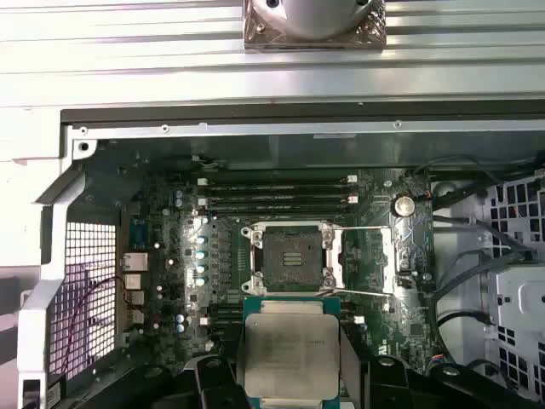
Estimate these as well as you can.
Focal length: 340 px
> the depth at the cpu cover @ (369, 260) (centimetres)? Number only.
34
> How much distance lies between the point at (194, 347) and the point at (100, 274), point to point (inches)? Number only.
5
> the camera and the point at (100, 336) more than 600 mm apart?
Nope.
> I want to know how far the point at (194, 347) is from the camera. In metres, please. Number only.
0.34
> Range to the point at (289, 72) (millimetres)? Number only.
381
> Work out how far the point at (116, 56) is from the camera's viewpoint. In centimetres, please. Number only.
38
